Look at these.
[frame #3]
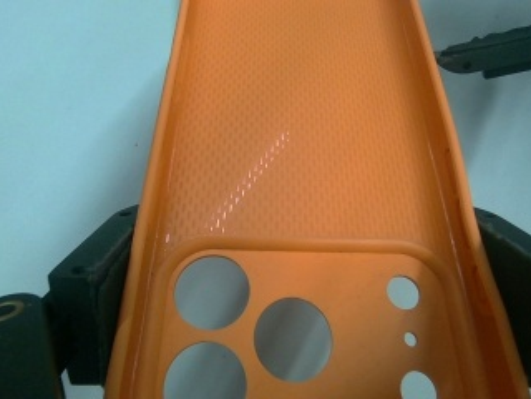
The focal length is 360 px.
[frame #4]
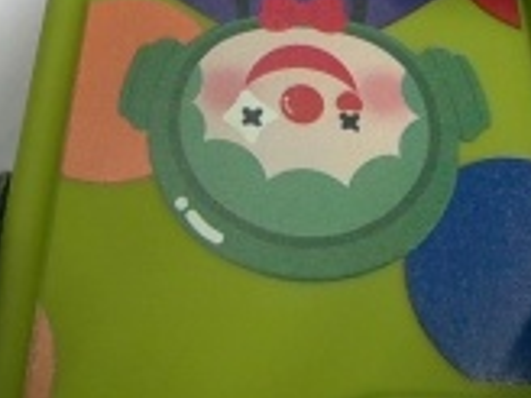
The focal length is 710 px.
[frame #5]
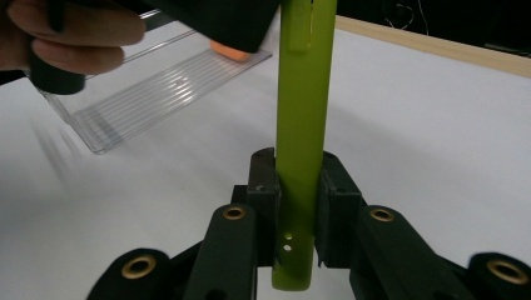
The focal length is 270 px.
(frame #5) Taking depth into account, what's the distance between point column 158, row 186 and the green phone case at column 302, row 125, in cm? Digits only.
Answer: 18.4
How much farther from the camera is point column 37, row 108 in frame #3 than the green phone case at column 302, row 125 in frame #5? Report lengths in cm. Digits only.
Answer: 10.0
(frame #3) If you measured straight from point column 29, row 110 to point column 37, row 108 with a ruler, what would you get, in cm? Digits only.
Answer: 0.4
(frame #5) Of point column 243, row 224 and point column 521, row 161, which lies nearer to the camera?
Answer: point column 243, row 224
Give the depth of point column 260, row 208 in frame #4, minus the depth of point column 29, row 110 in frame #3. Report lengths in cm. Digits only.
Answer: -10.3
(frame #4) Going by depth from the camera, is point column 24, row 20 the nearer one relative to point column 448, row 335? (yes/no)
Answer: No.
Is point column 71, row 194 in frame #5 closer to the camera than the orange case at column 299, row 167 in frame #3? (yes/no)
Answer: No.
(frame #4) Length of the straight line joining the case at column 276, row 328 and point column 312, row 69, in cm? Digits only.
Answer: 3.2
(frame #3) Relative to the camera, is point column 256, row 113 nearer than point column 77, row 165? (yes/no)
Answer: Yes.
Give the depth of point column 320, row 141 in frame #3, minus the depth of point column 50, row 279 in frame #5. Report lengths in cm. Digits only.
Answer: -9.2
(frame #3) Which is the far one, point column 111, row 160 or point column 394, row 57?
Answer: point column 111, row 160
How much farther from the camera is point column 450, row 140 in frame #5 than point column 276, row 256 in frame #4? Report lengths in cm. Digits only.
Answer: 15.8
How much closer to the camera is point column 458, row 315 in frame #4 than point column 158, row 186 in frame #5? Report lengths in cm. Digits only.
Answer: 15.5
